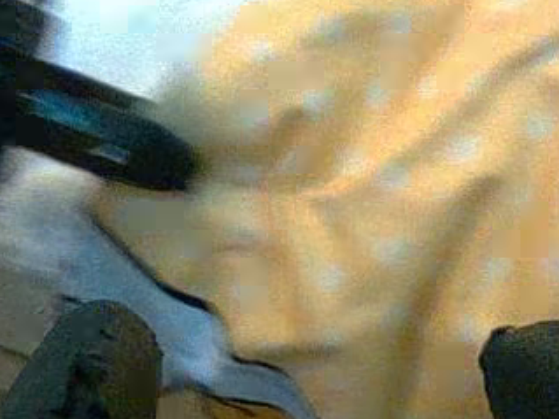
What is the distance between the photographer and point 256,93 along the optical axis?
0.302 m

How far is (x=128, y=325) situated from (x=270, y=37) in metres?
0.233

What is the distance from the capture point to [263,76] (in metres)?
0.304

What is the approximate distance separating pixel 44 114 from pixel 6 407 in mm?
194

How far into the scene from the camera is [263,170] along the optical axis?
29.6 cm

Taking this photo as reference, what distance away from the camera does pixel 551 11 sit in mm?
269

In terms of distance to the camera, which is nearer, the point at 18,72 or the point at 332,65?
the point at 18,72

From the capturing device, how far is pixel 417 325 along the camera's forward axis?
0.278 metres

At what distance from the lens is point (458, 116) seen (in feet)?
0.874

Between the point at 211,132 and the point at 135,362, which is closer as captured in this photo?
the point at 135,362

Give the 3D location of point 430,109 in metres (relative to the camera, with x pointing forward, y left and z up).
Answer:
(0.271, -0.056, 0.036)

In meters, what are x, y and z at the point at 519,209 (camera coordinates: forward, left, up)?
(0.254, -0.084, -0.001)

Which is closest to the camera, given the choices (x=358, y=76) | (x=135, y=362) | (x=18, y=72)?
(x=135, y=362)

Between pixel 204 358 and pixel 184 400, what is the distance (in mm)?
79

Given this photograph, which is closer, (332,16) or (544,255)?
(544,255)

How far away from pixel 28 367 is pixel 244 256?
22.7 centimetres

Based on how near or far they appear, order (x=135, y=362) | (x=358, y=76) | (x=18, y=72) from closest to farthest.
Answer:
(x=135, y=362), (x=18, y=72), (x=358, y=76)

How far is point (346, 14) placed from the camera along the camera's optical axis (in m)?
0.300

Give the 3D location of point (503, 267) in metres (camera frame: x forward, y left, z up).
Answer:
(0.258, -0.081, -0.021)

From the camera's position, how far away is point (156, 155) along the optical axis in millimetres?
271

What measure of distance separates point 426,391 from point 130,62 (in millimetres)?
207

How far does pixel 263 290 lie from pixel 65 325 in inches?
8.57

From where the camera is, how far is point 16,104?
24.4 centimetres
